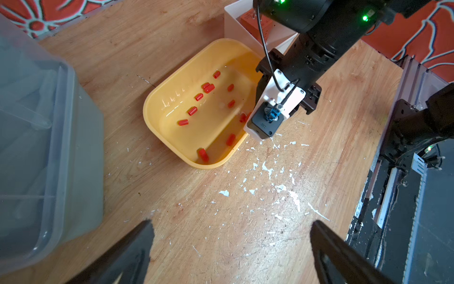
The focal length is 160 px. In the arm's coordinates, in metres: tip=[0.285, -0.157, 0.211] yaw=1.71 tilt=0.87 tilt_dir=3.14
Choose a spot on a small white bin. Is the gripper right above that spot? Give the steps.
Small white bin: pixel (232, 28)
Spot straight below the gripper: (211, 215)
Error right in the picture ≈ 0.035 m
Error up in the picture ≈ 0.381 m
Picture right, in the arm's axes = (cos(yaw), sin(yaw)) = (cos(1.71), sin(1.71)) = (-0.139, 0.990)
Picture up, in the arm's axes = (-sin(yaw), cos(yaw)) = (-0.990, -0.139)
Move = error right × picture right + error up × picture up = 0.035 × (-0.139, 0.990) + 0.381 × (-0.990, -0.139) = (-0.382, -0.018) m
Target = tip + move = (0.285, -0.157) + (-0.382, -0.018) = (-0.097, -0.175) m
Distance to move = √((-0.382)² + (-0.018)²) = 0.382 m
Lined up (within 0.02 m)? 0.382 ≥ 0.02, so no
